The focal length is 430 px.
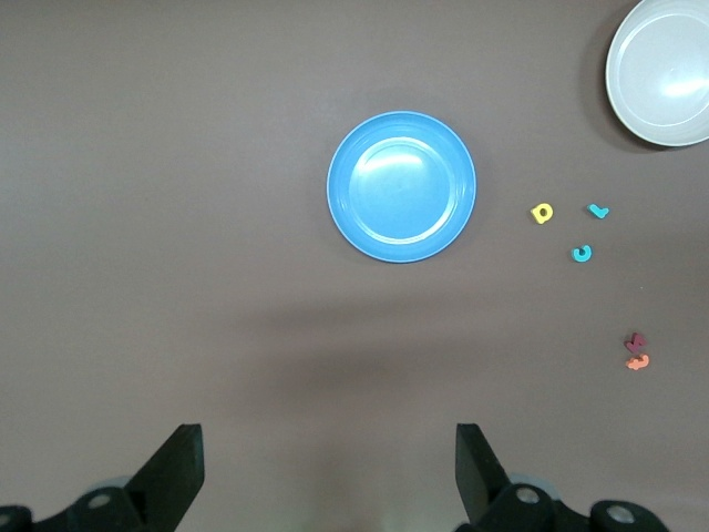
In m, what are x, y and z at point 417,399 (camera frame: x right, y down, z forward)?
(0.088, 0.191, 0.635)

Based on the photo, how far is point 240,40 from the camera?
55.3cm

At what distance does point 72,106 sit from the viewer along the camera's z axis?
0.564 meters

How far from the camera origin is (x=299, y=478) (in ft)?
2.143

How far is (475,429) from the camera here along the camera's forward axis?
14.2 cm

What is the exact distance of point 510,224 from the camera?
59.9cm

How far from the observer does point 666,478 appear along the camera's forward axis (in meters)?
0.660

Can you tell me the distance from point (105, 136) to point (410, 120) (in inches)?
16.04

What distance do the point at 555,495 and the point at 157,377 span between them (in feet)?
2.080

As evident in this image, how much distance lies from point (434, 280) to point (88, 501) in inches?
21.18

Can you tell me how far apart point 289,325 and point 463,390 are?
0.274 m

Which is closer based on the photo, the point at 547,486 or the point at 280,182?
the point at 280,182

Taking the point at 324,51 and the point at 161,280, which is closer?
the point at 324,51

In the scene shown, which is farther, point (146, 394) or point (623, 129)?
point (146, 394)

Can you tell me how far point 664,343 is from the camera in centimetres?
62.7

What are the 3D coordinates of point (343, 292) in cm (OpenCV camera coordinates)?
(-2.0, 3.0, 60.8)

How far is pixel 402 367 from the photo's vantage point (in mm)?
627

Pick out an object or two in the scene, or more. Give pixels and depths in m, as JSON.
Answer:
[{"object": "blue plate", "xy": [400, 185], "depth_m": 0.582}]
